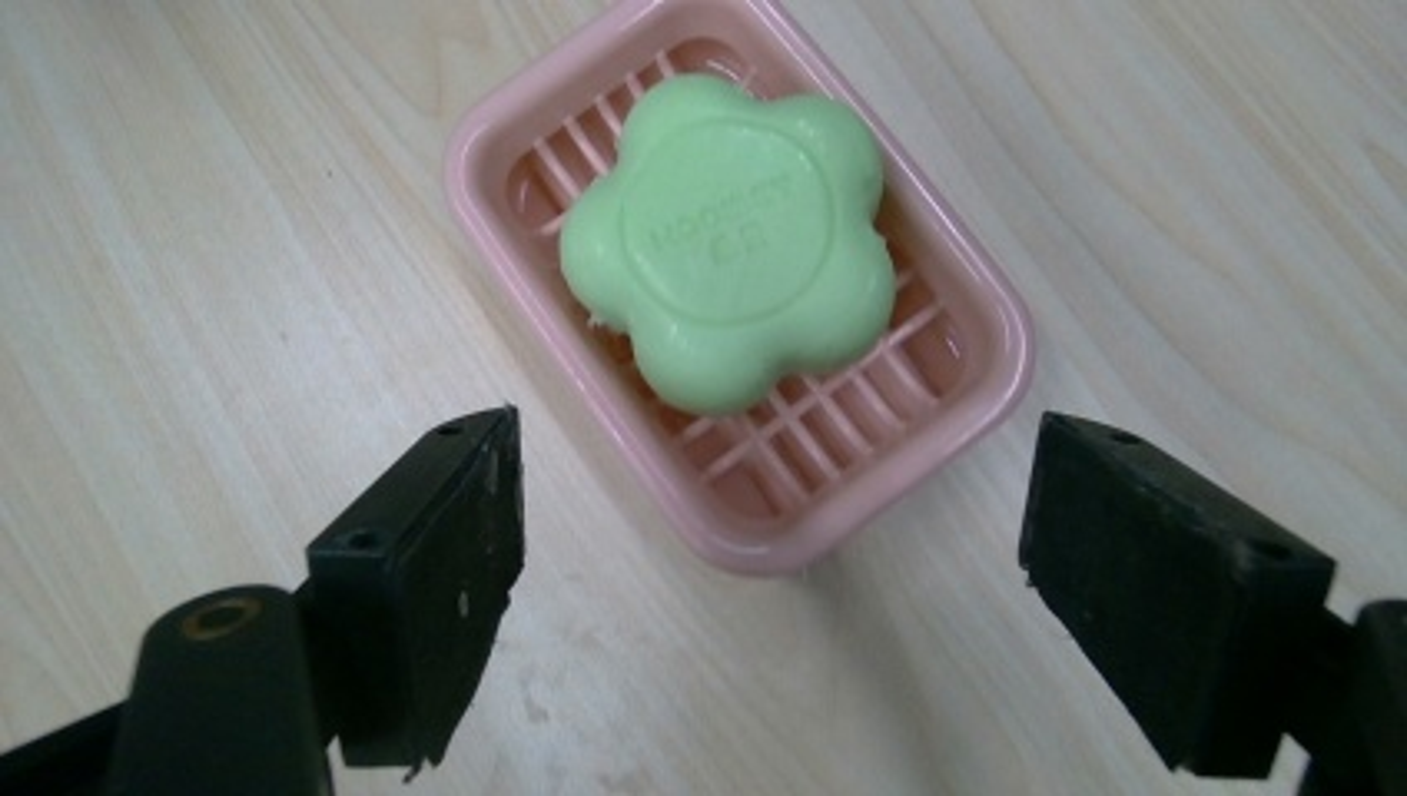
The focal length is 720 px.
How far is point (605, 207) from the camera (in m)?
0.13
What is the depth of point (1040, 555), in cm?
9.4
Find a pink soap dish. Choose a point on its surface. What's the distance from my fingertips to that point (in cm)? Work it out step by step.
Where the fingertips would meet: at (759, 439), depth ≈ 11.2 cm
Pink soap dish: at (768, 479), depth ≈ 15.5 cm
Forward = object depth - fingertip depth = 15.5 - 11.2 = 4.3 cm
Right of the fingertips ≈ 0.5 cm
Down from the fingertips ≈ 1.1 cm
Distance = sqrt(forward^2 + right^2 + down^2) = sqrt(4.3^2 + 0.5^2 + 1.1^2) = 4.5 cm
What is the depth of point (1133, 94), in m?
0.18
